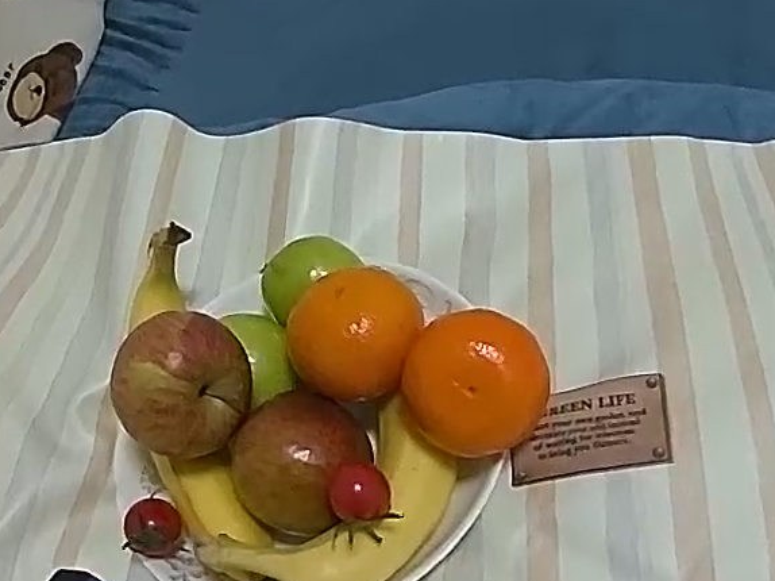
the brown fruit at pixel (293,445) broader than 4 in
no
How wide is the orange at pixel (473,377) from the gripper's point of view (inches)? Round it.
around 2 in
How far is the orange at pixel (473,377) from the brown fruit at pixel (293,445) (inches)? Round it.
around 3 in
